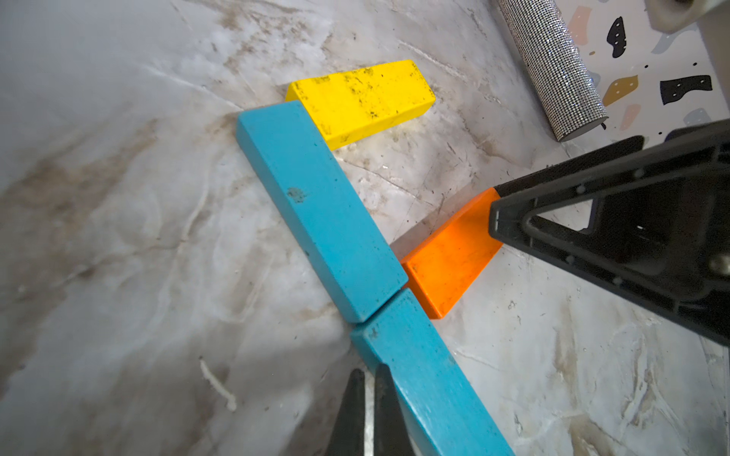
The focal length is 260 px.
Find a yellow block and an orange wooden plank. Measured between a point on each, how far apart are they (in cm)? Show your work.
Yellow block: pixel (356, 103), depth ≈ 12.1 cm
Orange wooden plank: pixel (449, 258), depth ≈ 12.2 cm
Offset in the image plane ≈ 8.2 cm
Depth offset = 12.2 - 12.1 = 0.1 cm
Straight-line distance = √(offset in the image plane² + depth offset²) = √(8.2² + 0.1²) = 8.2 cm
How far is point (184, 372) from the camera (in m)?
0.078
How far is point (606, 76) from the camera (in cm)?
36.6
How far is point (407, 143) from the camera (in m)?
0.153
